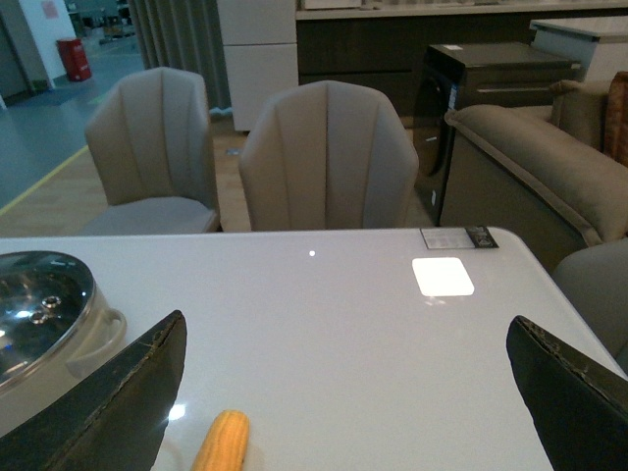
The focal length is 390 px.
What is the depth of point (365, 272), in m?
0.703
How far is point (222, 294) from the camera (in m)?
0.655
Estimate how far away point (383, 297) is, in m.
0.648
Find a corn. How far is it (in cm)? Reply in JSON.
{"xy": [221, 441], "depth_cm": 38.3}
